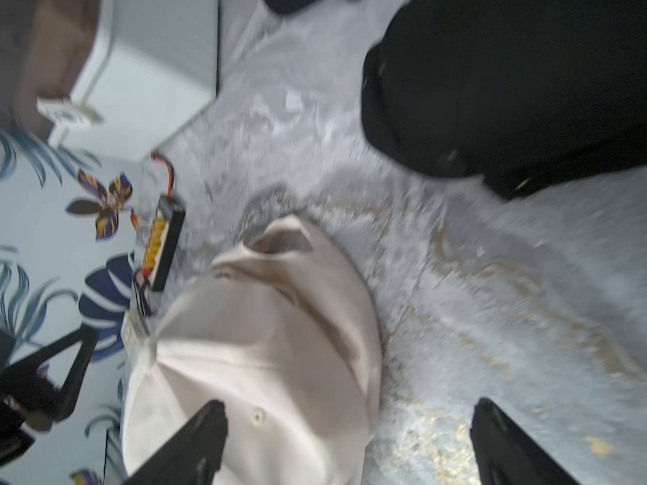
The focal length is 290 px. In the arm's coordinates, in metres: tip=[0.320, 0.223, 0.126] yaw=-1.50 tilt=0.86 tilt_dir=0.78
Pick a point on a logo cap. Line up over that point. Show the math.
Logo cap: at (557, 84)
Going straight down, the gripper lands at: (463, 359)
Error right in the image ≈ 0.062 m
Error up in the image ≈ 0.115 m
Image right, in the arm's axes = (cos(yaw), sin(yaw)) = (cos(-1.50), sin(-1.50)) = (0.071, -0.997)
Image up, in the arm's axes = (-sin(yaw), cos(yaw)) = (0.997, 0.071)
Move = error right × image right + error up × image up = 0.062 × (0.071, -0.997) + 0.115 × (0.997, 0.071) = (0.119, -0.054) m
Target = tip + move = (0.320, 0.223) + (0.119, -0.054) = (0.439, 0.169) m
Distance to move = √(0.119² + (-0.054)²) = 0.131 m
Lined up to begin with (within 0.02 m)? 0.131 ≥ 0.02, so no
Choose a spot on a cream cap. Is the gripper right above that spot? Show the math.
Cream cap: at (262, 333)
Going straight down, the gripper lands at: (463, 359)
Error right in the image ≈ -0.103 m
Error up in the image ≈ 0.014 m
Image right, in the arm's axes = (cos(yaw), sin(yaw)) = (cos(-1.50), sin(-1.50)) = (0.071, -0.997)
Image up, in the arm's axes = (-sin(yaw), cos(yaw)) = (0.997, 0.071)
Move = error right × image right + error up × image up = -0.103 × (0.071, -0.997) + 0.014 × (0.997, 0.071) = (0.007, 0.104) m
Target = tip + move = (0.320, 0.223) + (0.007, 0.104) = (0.327, 0.327) m
Distance to move = √(0.007² + 0.104²) = 0.104 m
Lined up (within 0.02 m)? 0.104 ≥ 0.02, so no
